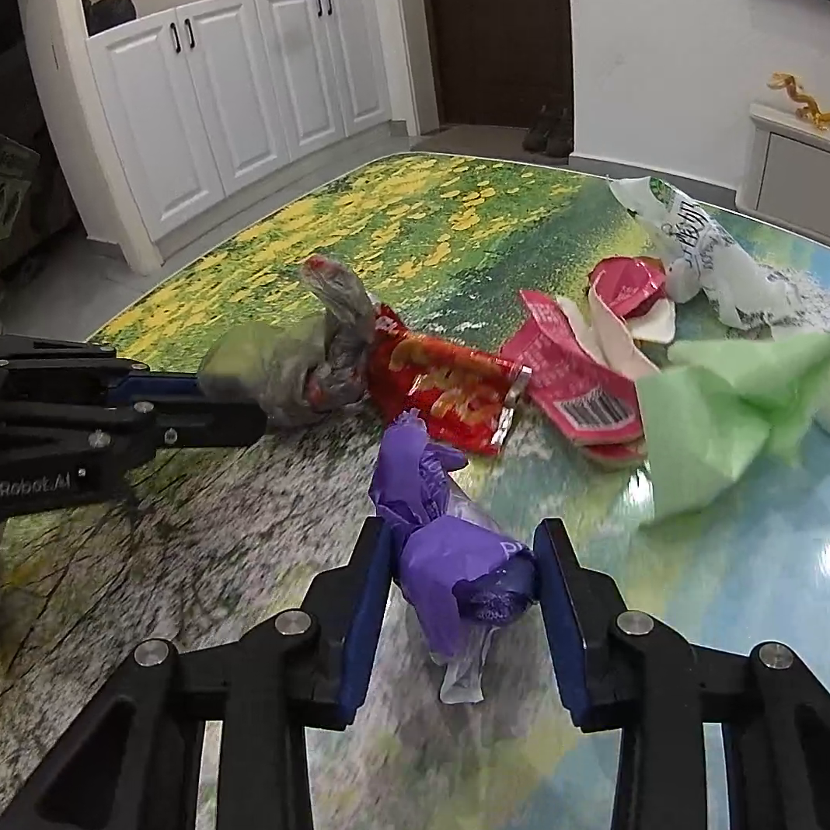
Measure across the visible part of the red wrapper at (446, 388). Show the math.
True size ≈ 5.7 cm
Endpoints: (371, 356), (512, 417)
Size in the image = sqrt((512 - 371)^2 + (417 - 356)^2) = 154 px
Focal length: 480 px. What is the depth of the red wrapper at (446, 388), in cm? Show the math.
Depth = focal length * true size / size in the image = 480 * 5.7 / 154 = 17.8 cm
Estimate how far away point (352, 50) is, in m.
1.75
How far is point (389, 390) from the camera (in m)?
0.18
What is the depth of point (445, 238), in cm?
29.0
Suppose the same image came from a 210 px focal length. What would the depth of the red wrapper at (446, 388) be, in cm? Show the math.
Depth = focal length * true size / size in the image = 210 * 5.7 / 154 = 7.8 cm
